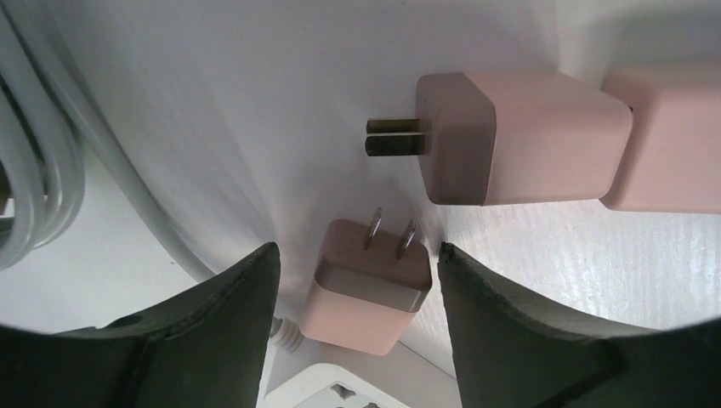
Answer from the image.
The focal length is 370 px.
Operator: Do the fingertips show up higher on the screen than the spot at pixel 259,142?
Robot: No.
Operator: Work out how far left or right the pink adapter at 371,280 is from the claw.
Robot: Right by 0.5 cm.
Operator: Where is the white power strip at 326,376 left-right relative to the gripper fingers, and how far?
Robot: Left by 1.3 cm.
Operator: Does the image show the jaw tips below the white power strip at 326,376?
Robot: No.
